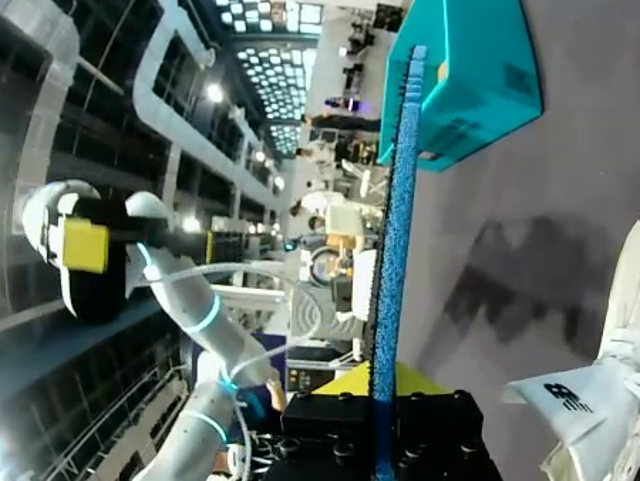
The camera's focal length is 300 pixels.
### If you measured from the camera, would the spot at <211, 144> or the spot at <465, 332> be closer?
Depth-wise, of the spot at <211, 144> and the spot at <465, 332>, the nearer is the spot at <465, 332>.

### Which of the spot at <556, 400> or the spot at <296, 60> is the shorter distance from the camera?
Depth-wise, of the spot at <556, 400> and the spot at <296, 60>, the nearer is the spot at <556, 400>.

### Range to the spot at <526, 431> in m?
Relative to the camera, the spot at <526, 431> sits at a depth of 0.25 m.

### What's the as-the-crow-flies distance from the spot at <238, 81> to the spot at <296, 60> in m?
In the real scene, the spot at <238, 81> and the spot at <296, 60> are separated by 1.96 m, point to point.

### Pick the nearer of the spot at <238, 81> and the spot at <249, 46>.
In this photo, of the spot at <238, 81> and the spot at <249, 46>, the one closer to the camera is the spot at <249, 46>.

